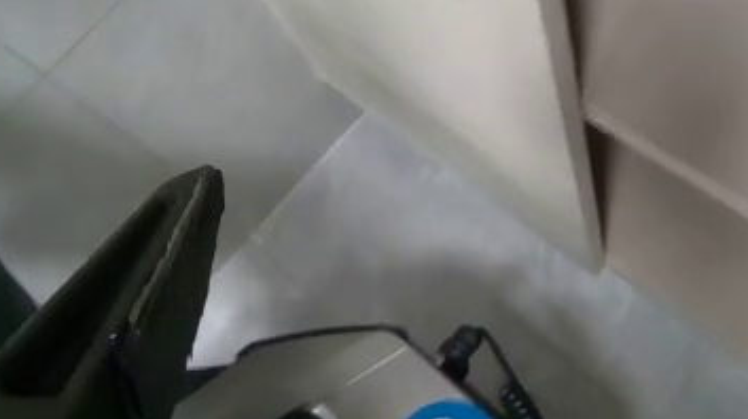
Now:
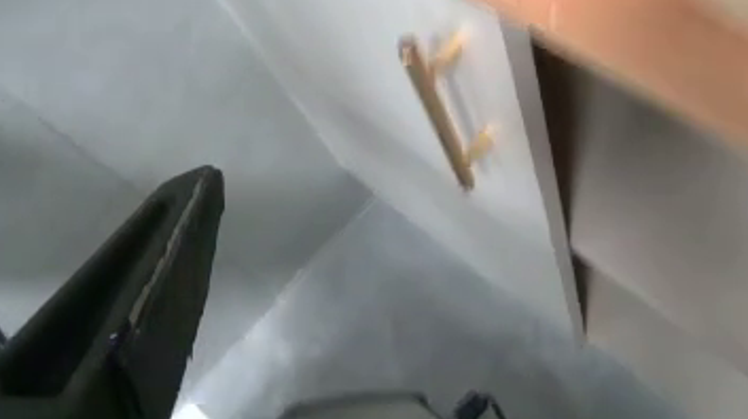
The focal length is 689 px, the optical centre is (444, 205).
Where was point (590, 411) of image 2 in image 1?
[606, 353]
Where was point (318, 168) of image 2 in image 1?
[288, 71]
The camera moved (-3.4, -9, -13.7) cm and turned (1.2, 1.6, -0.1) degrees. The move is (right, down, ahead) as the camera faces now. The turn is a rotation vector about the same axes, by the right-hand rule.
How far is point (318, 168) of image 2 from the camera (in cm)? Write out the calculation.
In image 1: (288, 71)
Lens distortion: small
With the camera's turn undone = (288, 71) rotated by (-1.2, -1.6, 0.1) degrees = (269, 85)
Disparity in y = 85 − 168 = -83 px
Pixels from centre = 85 − 205 = -120 px
Depth = (focal length × move down − pixels from centre × move ahead) ÷ disparity = (689 × (-9) − (-120) × (-13.7)) ÷ (-83) = (-6201 − 1644) ÷ (-83) = -7845 ÷ (-83) = 94.5 cm
